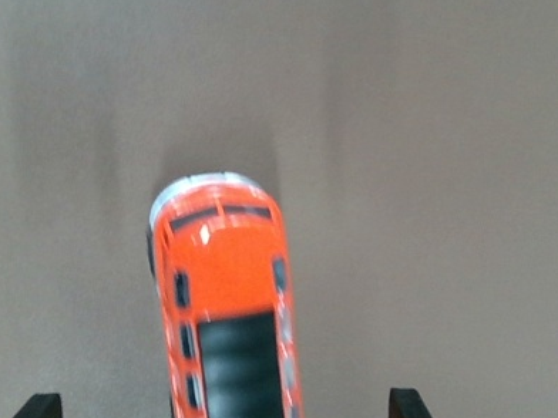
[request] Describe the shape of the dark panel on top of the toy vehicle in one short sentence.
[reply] The dark panel is roughly rectangular.
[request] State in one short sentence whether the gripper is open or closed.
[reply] The gripper is open.
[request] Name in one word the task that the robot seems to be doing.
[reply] Grasping
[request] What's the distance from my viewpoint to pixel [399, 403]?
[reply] About 14.1 cm
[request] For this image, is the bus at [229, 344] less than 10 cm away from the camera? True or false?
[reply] False
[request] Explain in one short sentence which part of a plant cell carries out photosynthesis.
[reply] Chloroplasts carry out photosynthesis in plant cells.
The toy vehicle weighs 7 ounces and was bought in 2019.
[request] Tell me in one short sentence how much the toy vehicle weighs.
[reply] The toy vehicle weighs 7 ounces.
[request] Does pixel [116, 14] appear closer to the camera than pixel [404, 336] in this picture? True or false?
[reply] True
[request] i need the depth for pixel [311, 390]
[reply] About 25.6 cm
